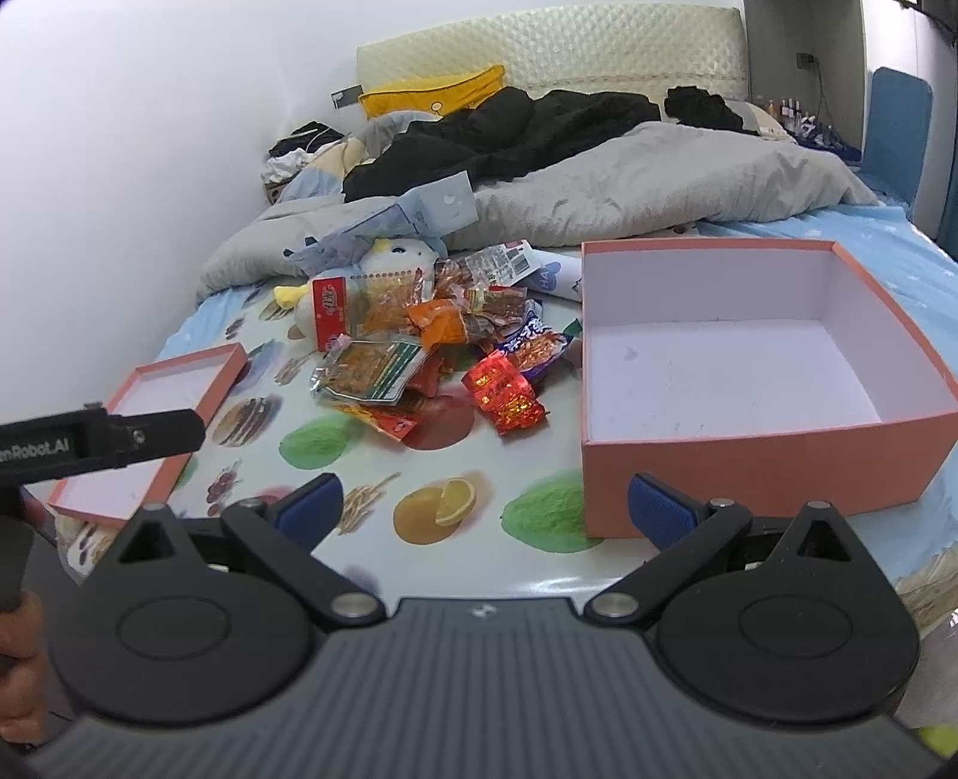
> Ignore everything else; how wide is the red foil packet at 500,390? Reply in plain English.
About 5.6 centimeters.
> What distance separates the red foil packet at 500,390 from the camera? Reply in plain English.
Looks like 47.2 centimeters.
